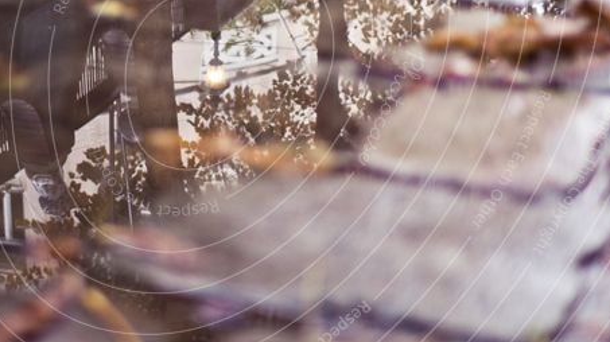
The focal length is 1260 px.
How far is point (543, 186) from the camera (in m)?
0.508
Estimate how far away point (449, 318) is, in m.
0.505
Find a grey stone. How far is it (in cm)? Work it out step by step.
Location: (385, 256)
Edge pixels: (111, 248), (607, 240)
Apparent size = sqrt((607 - 111)**2 + (248 - 240)**2) = 496 px
True size ~ 20.0 cm
Depth = focal length * true size / apparent size = 1260 * 20.0 / 496 = 50.8 cm
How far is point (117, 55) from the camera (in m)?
0.507
